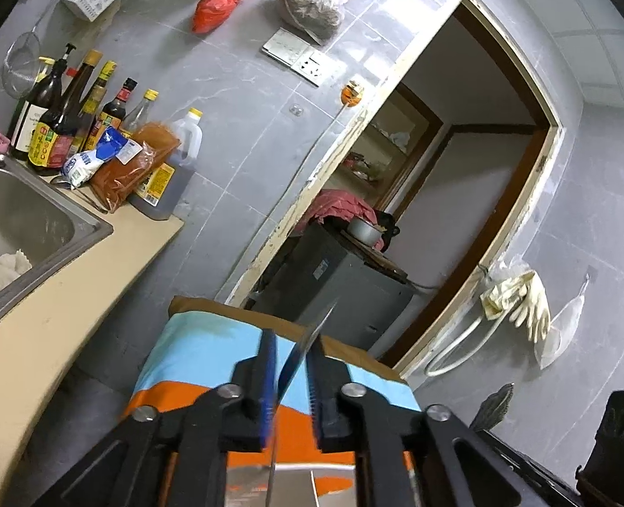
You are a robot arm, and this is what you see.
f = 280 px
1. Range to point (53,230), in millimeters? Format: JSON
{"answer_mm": 280}
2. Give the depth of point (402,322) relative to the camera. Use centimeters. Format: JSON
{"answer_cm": 139.3}
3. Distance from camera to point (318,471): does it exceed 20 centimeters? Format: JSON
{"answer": false}
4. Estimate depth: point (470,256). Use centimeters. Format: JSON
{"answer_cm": 100.6}
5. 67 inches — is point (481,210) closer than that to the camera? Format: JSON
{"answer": true}
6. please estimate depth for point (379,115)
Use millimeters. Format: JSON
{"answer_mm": 1963}
